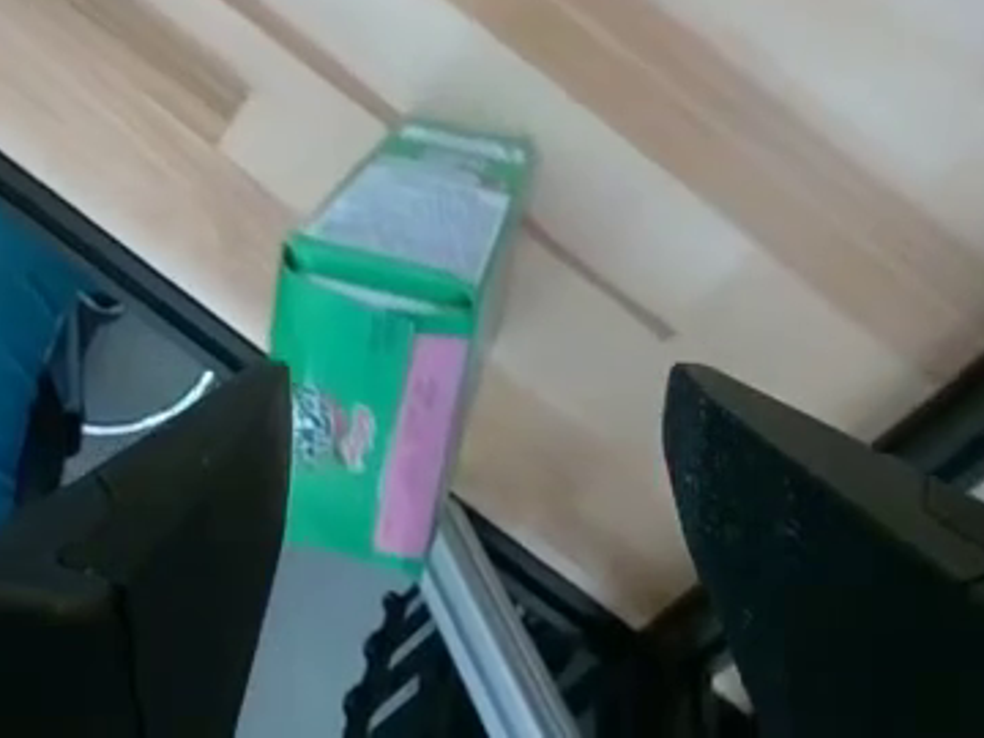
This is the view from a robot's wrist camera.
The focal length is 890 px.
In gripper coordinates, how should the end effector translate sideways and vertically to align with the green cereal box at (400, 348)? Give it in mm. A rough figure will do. 11 left / 26 down
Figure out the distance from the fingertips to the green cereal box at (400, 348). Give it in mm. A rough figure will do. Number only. 72
